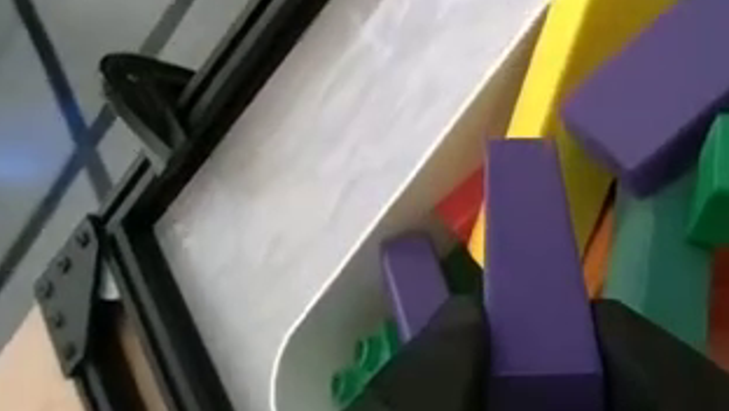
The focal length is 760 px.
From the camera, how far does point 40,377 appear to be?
17.81 inches

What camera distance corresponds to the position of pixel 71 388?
16.91 inches

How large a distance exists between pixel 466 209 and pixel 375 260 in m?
0.03

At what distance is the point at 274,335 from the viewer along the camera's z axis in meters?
0.34

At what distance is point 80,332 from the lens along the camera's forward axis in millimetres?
394

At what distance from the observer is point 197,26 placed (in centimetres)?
180.2

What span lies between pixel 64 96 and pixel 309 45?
1.97 m

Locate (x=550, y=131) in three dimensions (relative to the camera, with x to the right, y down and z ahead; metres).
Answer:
(0.043, -0.017, 0.172)

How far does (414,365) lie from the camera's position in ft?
0.27

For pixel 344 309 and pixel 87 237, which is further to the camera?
pixel 87 237

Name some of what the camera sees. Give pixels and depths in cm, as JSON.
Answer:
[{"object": "purple bar", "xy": [533, 330], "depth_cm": 9.0}, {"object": "white bin", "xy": [349, 300], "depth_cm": 21.4}]

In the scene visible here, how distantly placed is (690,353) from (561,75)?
0.316 feet

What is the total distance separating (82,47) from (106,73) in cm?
187.8

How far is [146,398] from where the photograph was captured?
38.7 cm

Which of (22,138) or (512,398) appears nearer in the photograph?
(512,398)

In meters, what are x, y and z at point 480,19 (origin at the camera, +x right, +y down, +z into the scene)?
(0.045, -0.071, 0.287)

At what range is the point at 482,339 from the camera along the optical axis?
8.9cm
